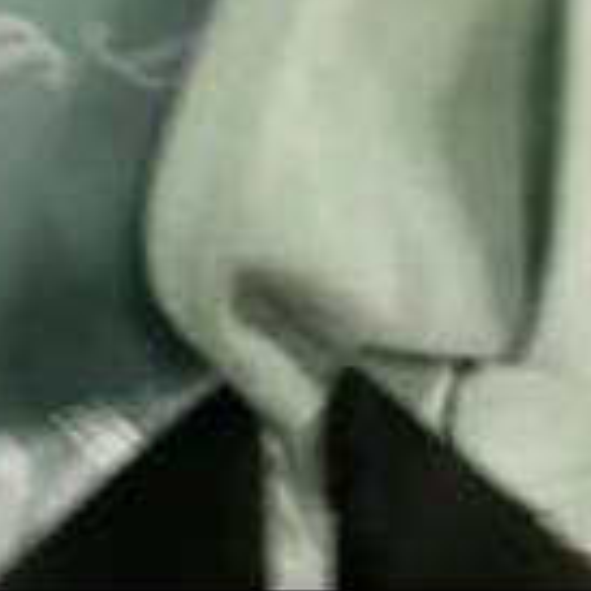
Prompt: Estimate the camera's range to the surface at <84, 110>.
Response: It's 5.0 inches away.

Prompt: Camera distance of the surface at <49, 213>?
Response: The depth is 5.2 inches.

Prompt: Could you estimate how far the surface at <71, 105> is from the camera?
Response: It's roughly 5.0 inches from the lens.

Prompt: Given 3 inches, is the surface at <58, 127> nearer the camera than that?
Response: no

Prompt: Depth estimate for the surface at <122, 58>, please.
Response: It's roughly 5.1 inches from the lens.

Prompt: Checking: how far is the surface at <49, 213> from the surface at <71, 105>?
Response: Best guess: 0.6 inches.

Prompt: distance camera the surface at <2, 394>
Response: 5.5 inches, roughly.

